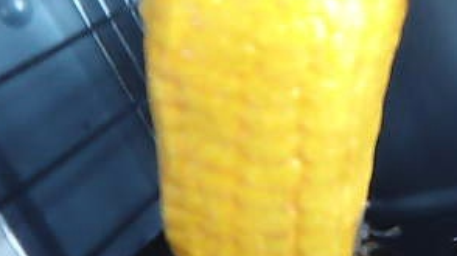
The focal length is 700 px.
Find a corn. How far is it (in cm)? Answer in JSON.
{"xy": [274, 2], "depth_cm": 8.7}
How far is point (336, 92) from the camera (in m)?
0.094
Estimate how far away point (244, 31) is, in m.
0.089
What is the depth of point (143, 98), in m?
0.296
